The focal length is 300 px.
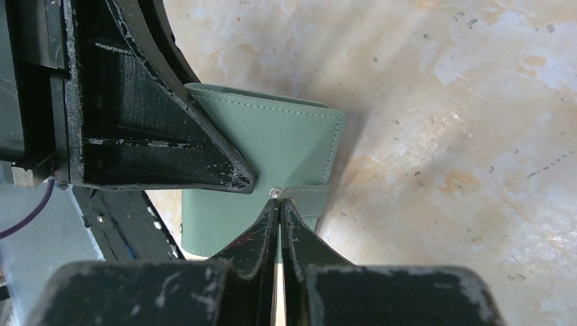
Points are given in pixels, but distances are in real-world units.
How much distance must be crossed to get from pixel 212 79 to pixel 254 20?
5.6 cm

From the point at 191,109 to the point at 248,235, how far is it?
0.07 metres

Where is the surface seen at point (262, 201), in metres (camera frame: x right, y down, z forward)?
(-0.014, 0.020, 0.163)

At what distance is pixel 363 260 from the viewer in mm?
170

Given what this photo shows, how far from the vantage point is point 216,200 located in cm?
16.4

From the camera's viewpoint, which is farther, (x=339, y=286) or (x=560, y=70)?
(x=560, y=70)

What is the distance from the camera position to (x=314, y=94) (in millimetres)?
179

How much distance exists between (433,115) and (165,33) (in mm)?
135

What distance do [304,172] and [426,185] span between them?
0.06m

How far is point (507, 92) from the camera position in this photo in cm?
12.7

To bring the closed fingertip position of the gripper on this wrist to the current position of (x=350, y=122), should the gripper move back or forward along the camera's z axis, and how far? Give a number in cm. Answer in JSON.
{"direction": "forward", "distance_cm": 1.9}

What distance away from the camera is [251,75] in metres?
0.20

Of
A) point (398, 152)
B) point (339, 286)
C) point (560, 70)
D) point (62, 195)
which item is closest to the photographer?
point (339, 286)

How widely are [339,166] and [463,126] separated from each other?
0.07m

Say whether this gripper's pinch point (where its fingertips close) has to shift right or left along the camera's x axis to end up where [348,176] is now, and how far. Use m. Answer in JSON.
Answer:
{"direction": "right", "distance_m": 0.039}

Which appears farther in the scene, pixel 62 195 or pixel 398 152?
pixel 62 195

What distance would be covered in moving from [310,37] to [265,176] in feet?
0.30

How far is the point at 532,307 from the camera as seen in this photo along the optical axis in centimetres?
12.8

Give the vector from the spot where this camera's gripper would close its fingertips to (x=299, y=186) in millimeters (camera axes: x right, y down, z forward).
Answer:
(10, -9, 11)

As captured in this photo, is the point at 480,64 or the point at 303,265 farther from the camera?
the point at 480,64

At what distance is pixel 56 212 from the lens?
41.5cm

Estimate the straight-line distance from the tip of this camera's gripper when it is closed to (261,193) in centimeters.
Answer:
1.7

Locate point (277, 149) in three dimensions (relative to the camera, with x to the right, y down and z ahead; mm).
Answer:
(-6, -8, 151)

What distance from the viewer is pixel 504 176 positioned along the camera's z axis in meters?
0.13

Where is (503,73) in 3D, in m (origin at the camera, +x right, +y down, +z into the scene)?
(0.094, -0.040, 0.127)

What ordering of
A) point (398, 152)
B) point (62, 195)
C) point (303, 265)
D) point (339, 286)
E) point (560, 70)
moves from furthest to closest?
point (62, 195), point (398, 152), point (560, 70), point (303, 265), point (339, 286)

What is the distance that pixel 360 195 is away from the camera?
0.17 metres
